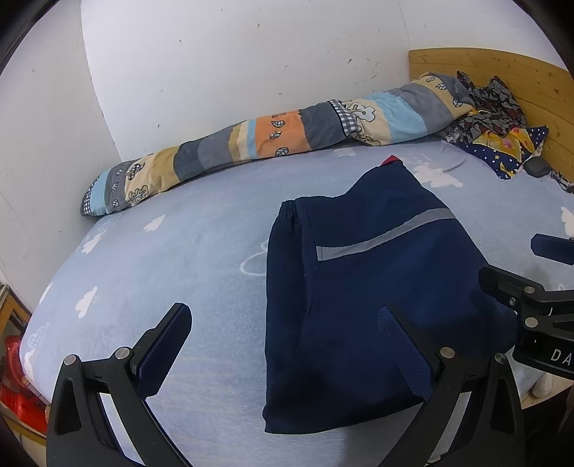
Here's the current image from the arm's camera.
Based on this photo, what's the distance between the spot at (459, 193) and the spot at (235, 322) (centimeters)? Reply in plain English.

The spot at (459, 193) and the spot at (235, 322) are 49.3cm apart.

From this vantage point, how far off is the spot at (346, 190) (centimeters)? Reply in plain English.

The distance from the camera to the spot at (346, 190) is 46.0cm.

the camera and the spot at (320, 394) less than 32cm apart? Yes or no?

Yes

